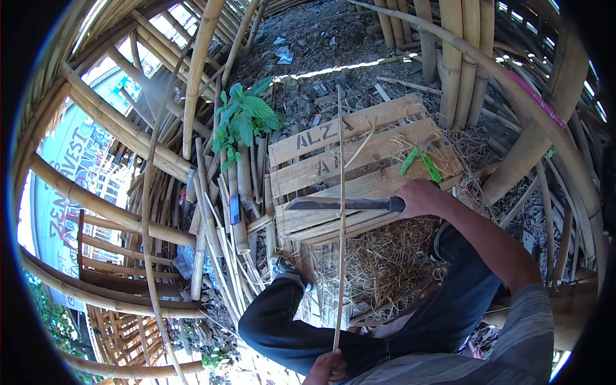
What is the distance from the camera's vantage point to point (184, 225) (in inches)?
53.03

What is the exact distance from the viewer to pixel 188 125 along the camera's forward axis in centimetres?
90.2

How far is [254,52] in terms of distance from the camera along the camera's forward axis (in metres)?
2.142

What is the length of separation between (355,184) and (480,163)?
759 mm

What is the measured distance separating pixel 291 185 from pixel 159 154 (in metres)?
1.099

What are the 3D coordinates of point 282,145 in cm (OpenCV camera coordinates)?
(-11.9, -15.7, 69.9)

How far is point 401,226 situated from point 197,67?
109.5cm

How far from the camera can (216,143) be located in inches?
46.89

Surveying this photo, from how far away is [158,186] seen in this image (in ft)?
3.987

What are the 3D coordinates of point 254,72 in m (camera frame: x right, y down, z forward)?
(-0.662, -1.275, 1.797)

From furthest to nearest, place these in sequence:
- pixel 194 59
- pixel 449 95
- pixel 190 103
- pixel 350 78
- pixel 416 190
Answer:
pixel 350 78, pixel 190 103, pixel 449 95, pixel 194 59, pixel 416 190

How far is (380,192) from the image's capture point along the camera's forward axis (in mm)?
528

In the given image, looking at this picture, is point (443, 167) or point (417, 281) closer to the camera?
point (443, 167)

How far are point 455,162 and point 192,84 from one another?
3.464 ft

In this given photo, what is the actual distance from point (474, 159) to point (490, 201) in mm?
262

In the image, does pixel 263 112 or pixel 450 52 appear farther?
pixel 263 112

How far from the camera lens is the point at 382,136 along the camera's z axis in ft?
1.912

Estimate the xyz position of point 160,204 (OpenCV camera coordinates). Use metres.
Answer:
(-1.268, 0.125, 1.245)

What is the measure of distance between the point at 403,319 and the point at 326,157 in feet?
1.960

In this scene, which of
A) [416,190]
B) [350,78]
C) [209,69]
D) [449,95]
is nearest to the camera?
[416,190]

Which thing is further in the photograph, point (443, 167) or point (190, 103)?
point (190, 103)

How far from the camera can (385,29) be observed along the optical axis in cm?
112.1

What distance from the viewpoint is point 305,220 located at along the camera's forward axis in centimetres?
57.1
